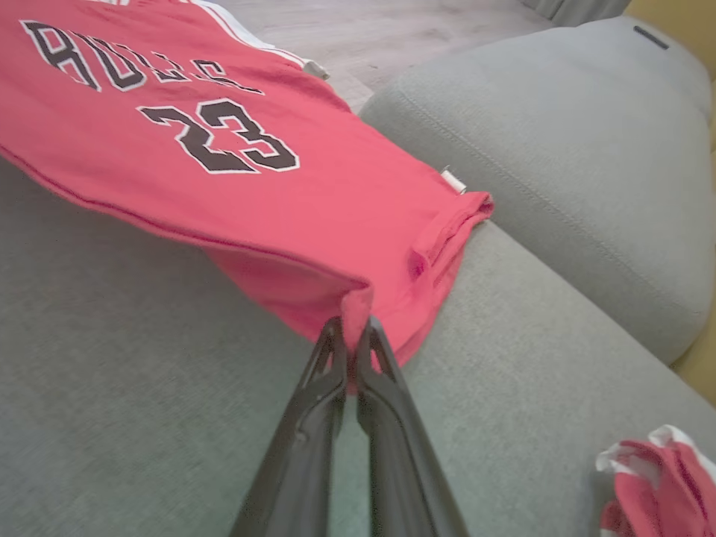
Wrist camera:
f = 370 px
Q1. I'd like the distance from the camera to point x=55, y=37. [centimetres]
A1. About 24.2 centimetres

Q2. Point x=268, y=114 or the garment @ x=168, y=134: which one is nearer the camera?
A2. The garment @ x=168, y=134

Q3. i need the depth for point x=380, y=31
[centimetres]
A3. About 160.7 centimetres

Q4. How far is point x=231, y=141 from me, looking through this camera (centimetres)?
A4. About 25.1 centimetres

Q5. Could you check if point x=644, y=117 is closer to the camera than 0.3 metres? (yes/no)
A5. No

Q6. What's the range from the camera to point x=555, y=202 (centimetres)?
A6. About 47.5 centimetres

